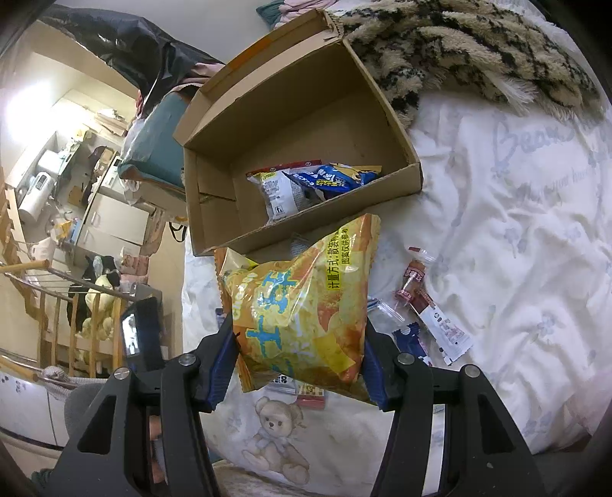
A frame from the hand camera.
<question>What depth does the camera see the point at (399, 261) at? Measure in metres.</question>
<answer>Approximately 0.223 meters</answer>
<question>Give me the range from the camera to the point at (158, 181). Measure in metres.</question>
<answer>Approximately 0.560 meters</answer>
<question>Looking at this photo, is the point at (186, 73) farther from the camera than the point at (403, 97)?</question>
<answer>Yes</answer>
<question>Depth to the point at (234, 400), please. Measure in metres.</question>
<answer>Approximately 0.285 meters</answer>
